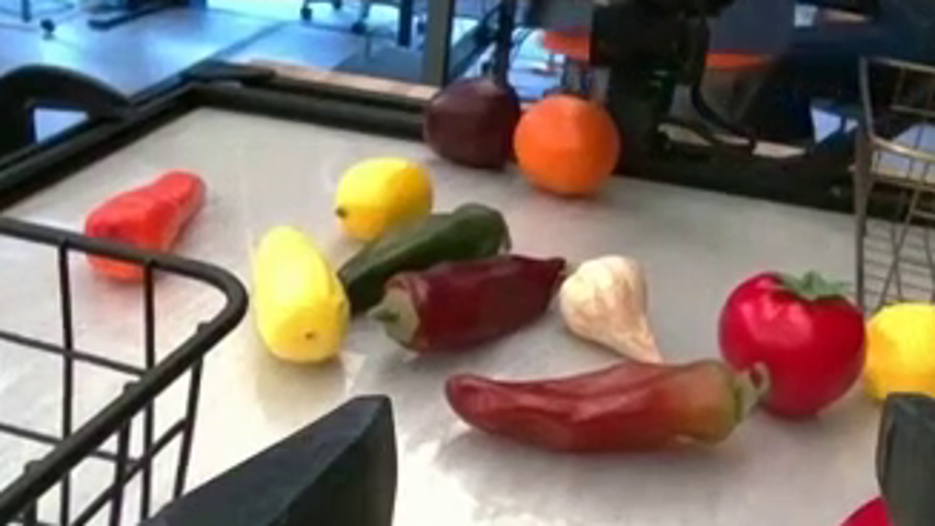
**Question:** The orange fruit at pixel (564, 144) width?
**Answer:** About 7.4 cm, judging by the image.

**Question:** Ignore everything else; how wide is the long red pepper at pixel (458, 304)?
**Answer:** Roughly 4.2 cm.

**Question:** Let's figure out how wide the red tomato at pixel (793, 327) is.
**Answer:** I'd estimate 6.8 cm.

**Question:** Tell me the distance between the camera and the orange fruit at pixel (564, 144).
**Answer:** Roughly 65.6 cm.

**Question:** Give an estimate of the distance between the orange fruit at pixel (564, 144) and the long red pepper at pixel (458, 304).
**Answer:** 24.1 cm

